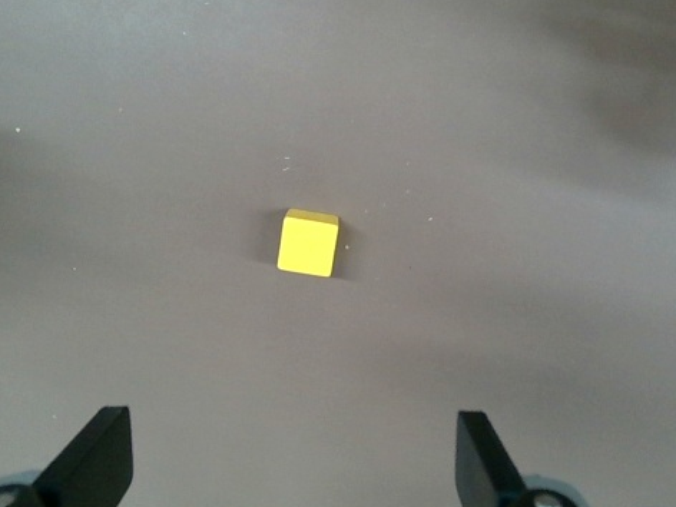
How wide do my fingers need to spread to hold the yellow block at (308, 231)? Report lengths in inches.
1.9
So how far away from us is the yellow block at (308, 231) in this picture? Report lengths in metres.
0.495
